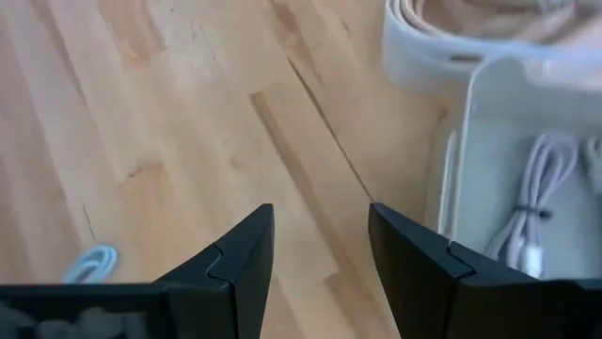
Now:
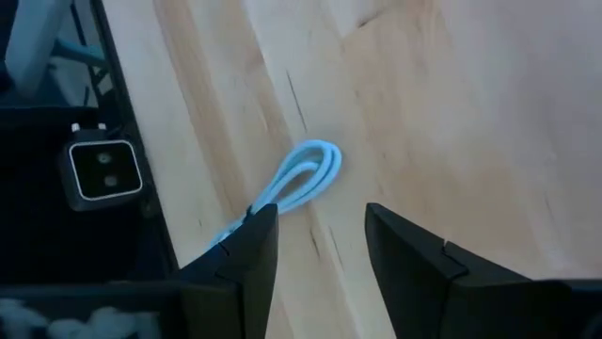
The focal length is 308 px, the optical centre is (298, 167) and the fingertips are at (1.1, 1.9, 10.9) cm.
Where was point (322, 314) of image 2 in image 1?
out of view
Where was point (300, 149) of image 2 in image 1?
[88, 253]
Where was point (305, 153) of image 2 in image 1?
[91, 255]
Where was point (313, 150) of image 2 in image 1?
[97, 253]
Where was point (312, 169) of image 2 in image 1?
[95, 265]
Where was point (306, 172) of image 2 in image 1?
[90, 268]
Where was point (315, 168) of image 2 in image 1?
[97, 264]
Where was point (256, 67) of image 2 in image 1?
[59, 199]
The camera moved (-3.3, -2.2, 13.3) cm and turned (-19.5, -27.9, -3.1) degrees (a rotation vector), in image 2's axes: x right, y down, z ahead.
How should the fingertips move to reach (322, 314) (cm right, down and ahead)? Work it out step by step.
Same point in image 1: out of view, so can't triangulate
Estimated depth: about 16.8 cm
Right of the camera = (x - centre x) * depth / focal length = (322 - 298) * 16.8 / 308 = 1.3 cm
Down from the camera = (y - centre y) * depth / focal length = (314 - 167) * 16.8 / 308 = 8.0 cm
Offset = (right, down, depth) - fingertips = (1.3, 8.0, 16.8) - (1.1, 1.9, 10.9) = (0.2, 6.1, 5.9) cm
Between the fingers? no
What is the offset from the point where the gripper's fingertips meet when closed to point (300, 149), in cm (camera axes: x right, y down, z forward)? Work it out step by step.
Same point in image 1: (88, 253)
Lens distortion: small, but there's too little parallax to triangulate reliably
Estimated depth: about 15.5 cm
Right of the camera = (x - centre x) * depth / focal length = (300 - 298) * 15.5 / 308 = 0.1 cm
Down from the camera = (y - centre y) * depth / focal length = (149 - 167) * 15.5 / 308 = -0.9 cm
Offset = (right, down, depth) - fingertips = (0.1, -0.9, 15.5) - (1.1, 1.9, 10.9) = (-1.0, -2.8, 4.6) cm
Between the fingers? no
